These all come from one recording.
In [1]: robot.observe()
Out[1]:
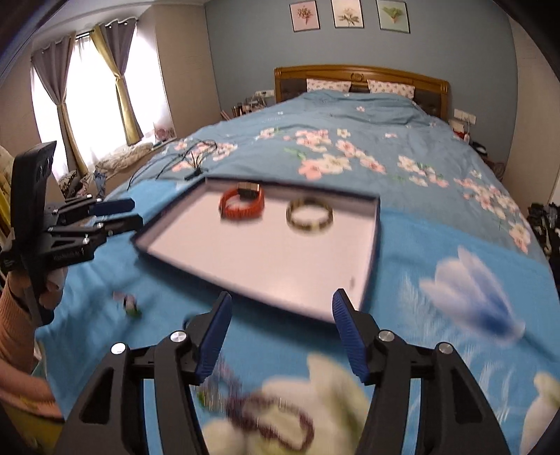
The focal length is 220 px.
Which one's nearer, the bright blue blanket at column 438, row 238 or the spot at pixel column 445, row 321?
The spot at pixel column 445, row 321
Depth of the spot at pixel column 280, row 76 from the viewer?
Around 182.1cm
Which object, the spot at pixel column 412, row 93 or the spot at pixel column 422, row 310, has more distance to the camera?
The spot at pixel column 412, row 93
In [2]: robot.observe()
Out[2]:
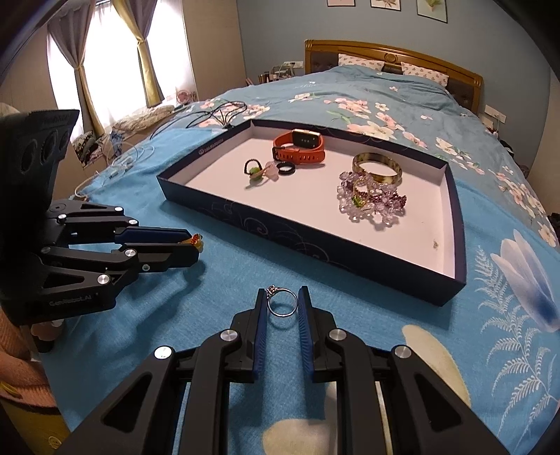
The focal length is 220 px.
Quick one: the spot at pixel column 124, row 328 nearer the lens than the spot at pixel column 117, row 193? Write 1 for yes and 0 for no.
1
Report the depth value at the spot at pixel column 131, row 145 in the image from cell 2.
Around 153.8cm
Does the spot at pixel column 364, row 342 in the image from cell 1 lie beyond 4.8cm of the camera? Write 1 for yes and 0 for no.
1
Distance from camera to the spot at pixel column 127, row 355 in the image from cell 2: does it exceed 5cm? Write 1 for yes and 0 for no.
1
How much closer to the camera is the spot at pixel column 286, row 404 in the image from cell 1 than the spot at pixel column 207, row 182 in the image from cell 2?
11.2cm
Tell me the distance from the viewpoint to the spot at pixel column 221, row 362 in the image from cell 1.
Around 15.7cm
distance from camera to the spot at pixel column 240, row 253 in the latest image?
Around 16.6cm
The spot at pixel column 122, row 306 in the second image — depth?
Around 13.7cm
